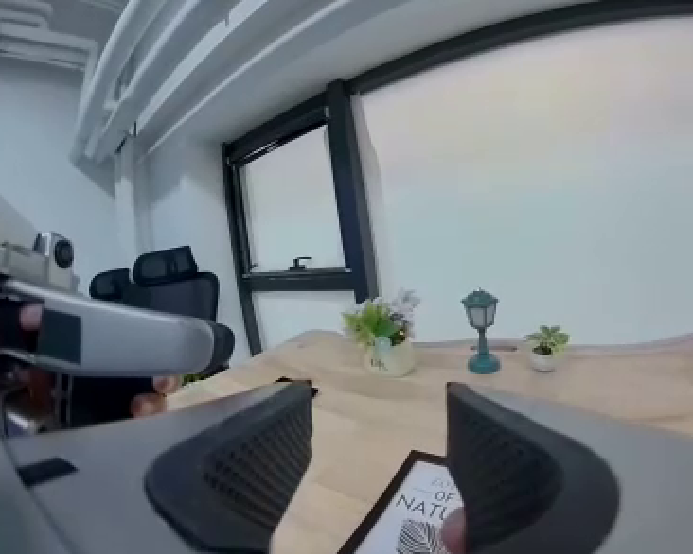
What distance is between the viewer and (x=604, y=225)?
70.2 cm

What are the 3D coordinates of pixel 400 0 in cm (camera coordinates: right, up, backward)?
(14.8, 83.6, -62.4)

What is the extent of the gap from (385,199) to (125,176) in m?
1.836

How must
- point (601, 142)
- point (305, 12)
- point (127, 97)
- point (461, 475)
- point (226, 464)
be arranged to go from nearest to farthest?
1. point (226, 464)
2. point (461, 475)
3. point (601, 142)
4. point (305, 12)
5. point (127, 97)

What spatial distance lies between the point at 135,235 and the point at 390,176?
5.854ft

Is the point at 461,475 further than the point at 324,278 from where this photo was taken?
No

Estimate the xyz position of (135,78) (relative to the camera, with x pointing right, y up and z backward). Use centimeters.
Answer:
(-105.7, 92.4, -103.1)

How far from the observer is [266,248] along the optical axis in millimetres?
1655

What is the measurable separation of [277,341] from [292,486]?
170.6cm

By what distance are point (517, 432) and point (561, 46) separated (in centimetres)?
122.3

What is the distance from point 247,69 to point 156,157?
3.675 feet

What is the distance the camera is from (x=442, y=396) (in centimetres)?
53.2

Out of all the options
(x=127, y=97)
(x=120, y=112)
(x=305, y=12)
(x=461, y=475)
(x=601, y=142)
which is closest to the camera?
(x=461, y=475)

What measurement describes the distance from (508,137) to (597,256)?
1.687ft

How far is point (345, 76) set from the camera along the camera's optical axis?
1.057 m

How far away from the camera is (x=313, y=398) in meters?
0.613

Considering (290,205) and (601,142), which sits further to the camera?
(290,205)

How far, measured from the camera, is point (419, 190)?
1067 mm

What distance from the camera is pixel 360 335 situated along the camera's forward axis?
0.646m

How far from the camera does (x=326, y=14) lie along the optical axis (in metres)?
0.779

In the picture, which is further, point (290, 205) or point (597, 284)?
point (290, 205)

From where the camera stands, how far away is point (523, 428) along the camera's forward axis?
0.067 metres

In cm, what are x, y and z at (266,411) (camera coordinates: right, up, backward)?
(-2.7, -4.5, -9.1)
